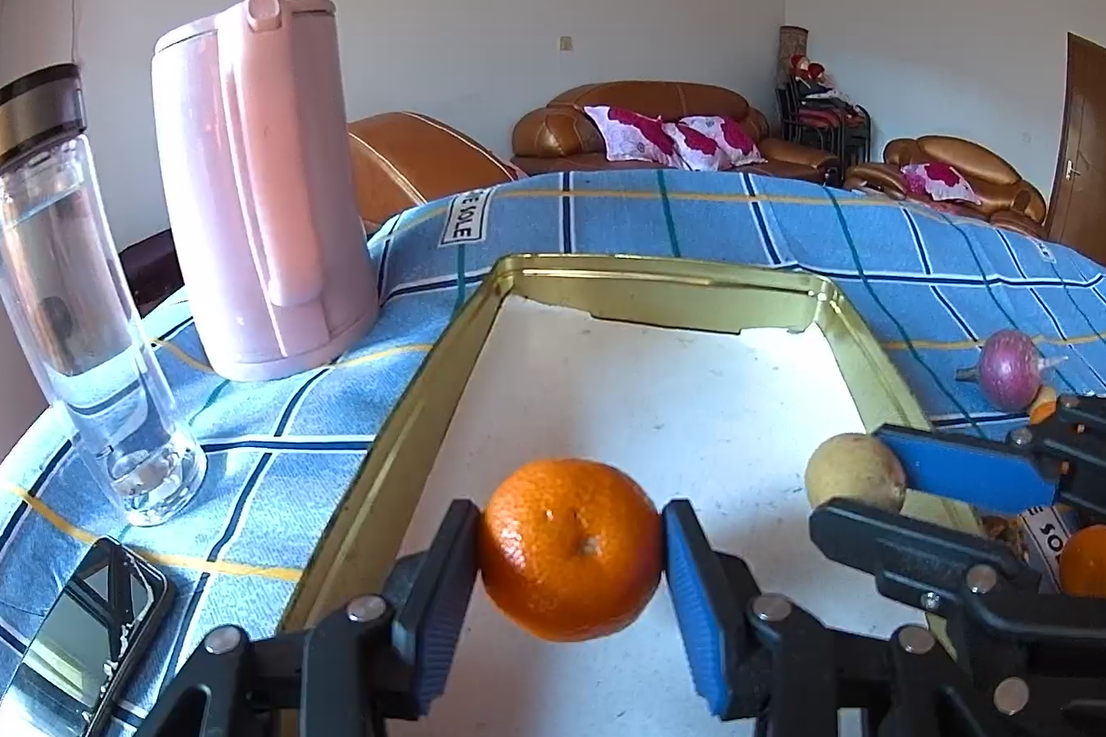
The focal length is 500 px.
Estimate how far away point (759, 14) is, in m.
3.045
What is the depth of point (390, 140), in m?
1.101
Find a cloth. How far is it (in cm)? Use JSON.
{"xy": [954, 253], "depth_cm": 34.6}
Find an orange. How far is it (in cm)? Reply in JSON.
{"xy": [571, 548], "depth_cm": 10.1}
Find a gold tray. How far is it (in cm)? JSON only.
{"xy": [413, 417], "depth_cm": 18.0}
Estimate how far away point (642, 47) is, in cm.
264.4
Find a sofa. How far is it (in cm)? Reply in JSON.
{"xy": [654, 97], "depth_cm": 259.1}
